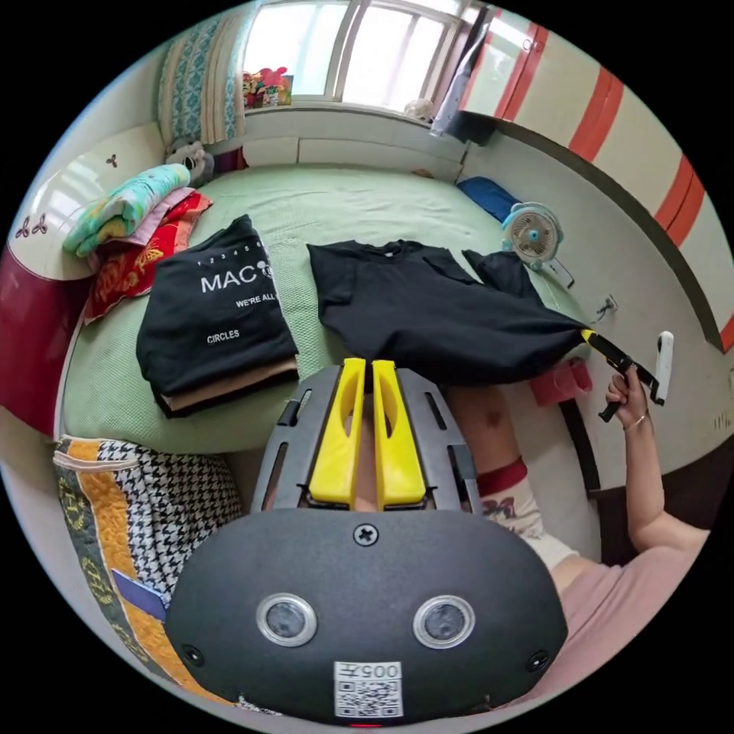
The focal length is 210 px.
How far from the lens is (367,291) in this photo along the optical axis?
493 millimetres

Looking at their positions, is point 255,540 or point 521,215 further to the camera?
point 521,215

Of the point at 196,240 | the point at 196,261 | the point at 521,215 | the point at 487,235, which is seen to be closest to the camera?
the point at 196,261

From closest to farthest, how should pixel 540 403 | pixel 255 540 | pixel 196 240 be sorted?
pixel 255 540 < pixel 196 240 < pixel 540 403

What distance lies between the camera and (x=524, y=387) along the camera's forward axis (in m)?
1.059

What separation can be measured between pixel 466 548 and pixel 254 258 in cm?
49.6

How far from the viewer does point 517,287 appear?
58.0 centimetres

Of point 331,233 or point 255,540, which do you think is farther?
point 331,233

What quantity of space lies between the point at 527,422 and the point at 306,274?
1.254 metres

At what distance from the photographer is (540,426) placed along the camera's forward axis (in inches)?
38.21

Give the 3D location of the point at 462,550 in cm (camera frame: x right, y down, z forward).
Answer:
(2.5, 4.8, 4.2)

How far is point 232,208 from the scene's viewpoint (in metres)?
0.621

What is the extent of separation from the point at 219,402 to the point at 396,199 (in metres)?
1.093

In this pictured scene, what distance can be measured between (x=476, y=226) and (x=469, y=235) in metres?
0.179

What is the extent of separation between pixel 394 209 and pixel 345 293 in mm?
604

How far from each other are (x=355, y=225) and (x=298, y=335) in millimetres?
481

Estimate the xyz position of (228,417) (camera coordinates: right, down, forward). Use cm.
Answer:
(-26.2, 8.6, 34.2)

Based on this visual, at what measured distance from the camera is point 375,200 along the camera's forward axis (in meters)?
0.777

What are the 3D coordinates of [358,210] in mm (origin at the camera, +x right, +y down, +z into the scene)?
(-39, -632, 701)

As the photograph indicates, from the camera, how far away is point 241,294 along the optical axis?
0.341 m

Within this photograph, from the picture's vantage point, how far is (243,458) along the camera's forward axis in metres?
0.683

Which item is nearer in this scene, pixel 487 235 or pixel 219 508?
pixel 219 508

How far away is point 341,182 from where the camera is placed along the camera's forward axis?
856mm
